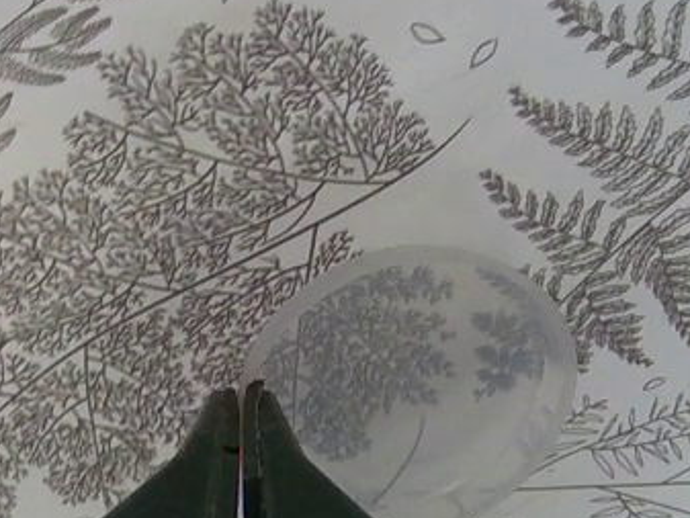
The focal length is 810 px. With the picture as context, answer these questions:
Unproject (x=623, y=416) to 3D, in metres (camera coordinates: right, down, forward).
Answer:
(0.066, 0.038, 0.199)

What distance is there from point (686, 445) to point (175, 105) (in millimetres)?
145

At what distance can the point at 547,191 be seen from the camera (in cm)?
17.9

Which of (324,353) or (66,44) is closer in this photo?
(66,44)

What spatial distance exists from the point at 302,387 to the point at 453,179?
60 millimetres

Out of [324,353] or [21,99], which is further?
[324,353]

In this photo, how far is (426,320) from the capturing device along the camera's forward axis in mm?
188

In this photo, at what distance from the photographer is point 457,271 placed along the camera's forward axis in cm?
18.4

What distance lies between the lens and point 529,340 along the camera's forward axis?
19.1 cm

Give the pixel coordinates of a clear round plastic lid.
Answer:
(414, 392)

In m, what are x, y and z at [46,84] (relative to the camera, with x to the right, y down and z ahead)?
(-0.063, -0.037, 0.165)

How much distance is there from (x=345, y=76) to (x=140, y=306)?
0.225 feet

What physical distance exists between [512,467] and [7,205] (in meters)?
0.136

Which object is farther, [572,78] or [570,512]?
[570,512]

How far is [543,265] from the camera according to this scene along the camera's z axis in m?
0.185

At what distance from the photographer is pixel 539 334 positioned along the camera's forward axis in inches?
7.50

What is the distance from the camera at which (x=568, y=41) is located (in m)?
0.170

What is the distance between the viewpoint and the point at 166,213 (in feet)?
0.576
